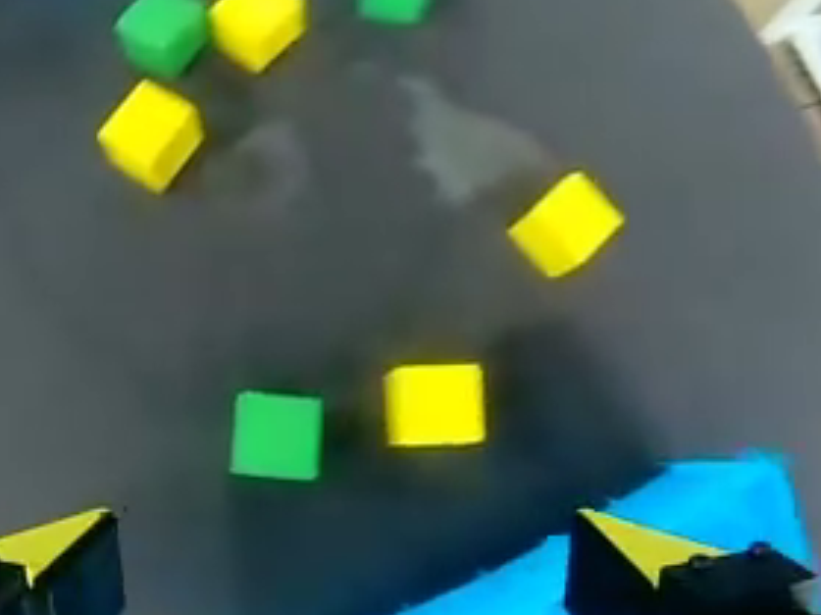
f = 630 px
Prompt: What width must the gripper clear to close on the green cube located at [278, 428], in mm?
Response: around 31 millimeters

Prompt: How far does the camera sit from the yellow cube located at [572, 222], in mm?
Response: around 247 millimeters

